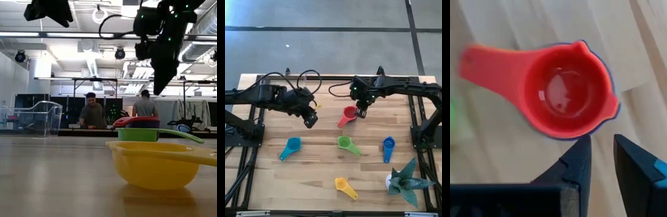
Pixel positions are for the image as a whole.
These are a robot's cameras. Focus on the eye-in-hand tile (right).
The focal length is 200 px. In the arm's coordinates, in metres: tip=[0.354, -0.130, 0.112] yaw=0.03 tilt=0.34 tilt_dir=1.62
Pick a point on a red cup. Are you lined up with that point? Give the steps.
Red cup: pixel (567, 90)
Where the gripper would land: (598, 128)
Offset right in the picture ≈ -0.031 m
Offset up in the picture ≈ 0.037 m
Picture right, in the arm's axes = (cos(yaw), sin(yaw)) = (cos(0.03), sin(0.03)) = (1.000, 0.030)
Picture up, in the arm's axes = (-sin(yaw), cos(yaw)) = (-0.030, 1.000)
Move = offset right × picture right + offset up × picture up = -0.031 × (1.000, 0.030) + 0.037 × (-0.030, 1.000) = (-0.032, 0.036) m
Goal = tip + move = (0.354, -0.130) + (-0.032, 0.036) = (0.322, -0.094) m
Distance to move = √((-0.032)² + 0.036²) = 0.048 m
Lined up (within 0.02 m)? 0.048 ≥ 0.02, so no
